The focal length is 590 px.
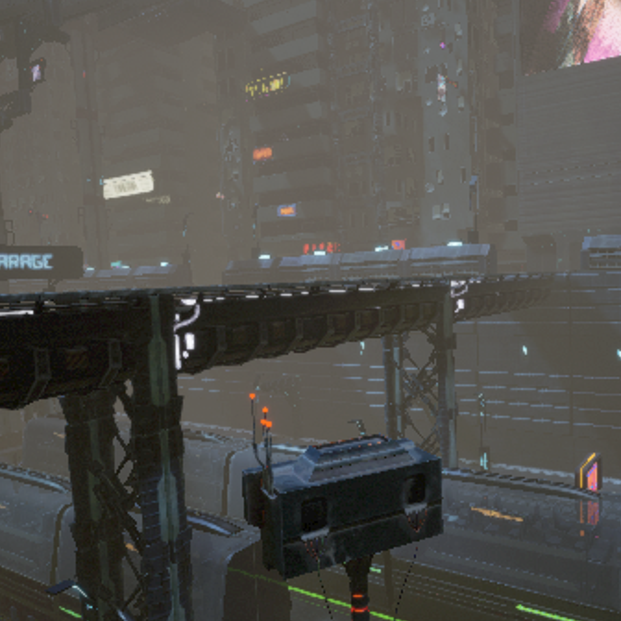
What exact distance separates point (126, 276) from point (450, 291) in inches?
1695

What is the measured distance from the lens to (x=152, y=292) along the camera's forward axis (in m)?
11.6

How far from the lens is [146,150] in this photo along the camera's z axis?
77.3 metres

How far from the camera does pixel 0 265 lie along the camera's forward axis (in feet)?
126

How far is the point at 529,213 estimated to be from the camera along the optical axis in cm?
4463

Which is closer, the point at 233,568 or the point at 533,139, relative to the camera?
the point at 233,568

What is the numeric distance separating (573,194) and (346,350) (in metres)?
20.8

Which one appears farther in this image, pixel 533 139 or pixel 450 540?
pixel 533 139

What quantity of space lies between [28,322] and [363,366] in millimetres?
33057

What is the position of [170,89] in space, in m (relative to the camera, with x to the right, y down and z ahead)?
(-15.84, -26.25, 74.65)

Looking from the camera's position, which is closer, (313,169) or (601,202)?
(601,202)

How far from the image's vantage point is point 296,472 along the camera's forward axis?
895cm

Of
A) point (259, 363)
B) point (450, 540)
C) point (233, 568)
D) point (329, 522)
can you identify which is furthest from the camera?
point (259, 363)

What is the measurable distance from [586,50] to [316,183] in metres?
31.9

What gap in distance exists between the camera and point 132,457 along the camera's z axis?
48.9 ft

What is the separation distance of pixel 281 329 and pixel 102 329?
4948 mm

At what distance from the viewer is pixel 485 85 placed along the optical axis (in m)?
55.6

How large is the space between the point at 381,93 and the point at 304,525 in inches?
2057

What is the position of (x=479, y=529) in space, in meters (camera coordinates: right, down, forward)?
(6.02, 7.73, 20.04)

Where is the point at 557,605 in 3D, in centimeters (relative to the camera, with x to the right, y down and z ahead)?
(757, 903, 1696)

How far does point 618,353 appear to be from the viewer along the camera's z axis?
102 feet

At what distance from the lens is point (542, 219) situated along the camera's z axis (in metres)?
44.0

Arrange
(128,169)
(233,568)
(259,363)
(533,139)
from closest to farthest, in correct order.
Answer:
1. (233,568)
2. (533,139)
3. (259,363)
4. (128,169)
